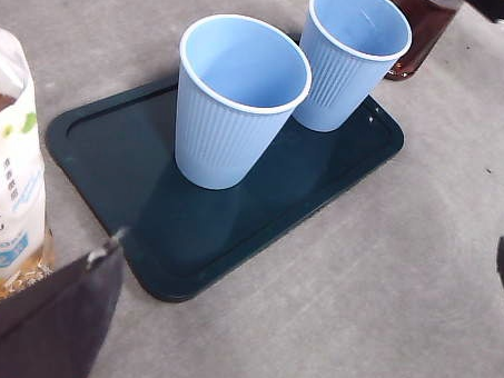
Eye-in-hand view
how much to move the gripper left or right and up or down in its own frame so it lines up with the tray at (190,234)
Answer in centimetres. 8.5 left, then 11.8 down
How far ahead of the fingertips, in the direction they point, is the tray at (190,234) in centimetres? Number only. 19.9
